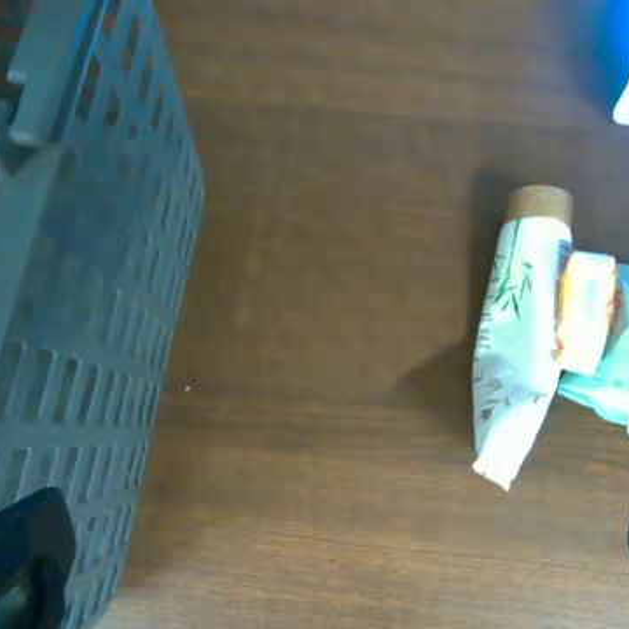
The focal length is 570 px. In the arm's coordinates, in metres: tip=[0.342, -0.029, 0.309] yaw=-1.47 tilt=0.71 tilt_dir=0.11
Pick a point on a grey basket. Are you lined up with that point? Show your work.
Grey basket: at (2, 329)
Where the gripper would land if lowered straight down: (357, 474)
Offset right in the image ~ -0.105 m
Offset up in the image ~ 0.046 m
Image right, in the arm's axes = (cos(yaw), sin(yaw)) = (cos(-1.47), sin(-1.47)) = (0.101, -0.995)
Image up, in the arm's axes = (-sin(yaw), cos(yaw)) = (0.995, 0.101)
Move = offset right * image right + offset up * image up = -0.105 * (0.101, -0.995) + 0.046 * (0.995, 0.101) = (0.035, 0.109) m
Goal = tip + move = (0.342, -0.029) + (0.035, 0.109) = (0.377, 0.080) m
Distance to move = sqrt(0.035**2 + 0.109**2) = 0.114 m
Lined up (within 0.02 m)? 0.114 >= 0.02, so no
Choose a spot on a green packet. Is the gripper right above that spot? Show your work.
Green packet: at (617, 392)
Where the gripper would land if lowered straight down: (357, 474)
Offset right in the image ~ 0.173 m
Offset up in the image ~ 0.056 m
Image right, in the arm's axes = (cos(yaw), sin(yaw)) = (cos(-1.47), sin(-1.47)) = (0.101, -0.995)
Image up, in the arm's axes = (-sin(yaw), cos(yaw)) = (0.995, 0.101)
Move = offset right * image right + offset up * image up = 0.173 * (0.101, -0.995) + 0.056 * (0.995, 0.101) = (0.073, -0.166) m
Goal = tip + move = (0.342, -0.029) + (0.073, -0.166) = (0.415, -0.195) m
Distance to move = sqrt(0.073**2 + (-0.166)**2) = 0.181 m
Lined up (within 0.02 m)? 0.181 >= 0.02, so no
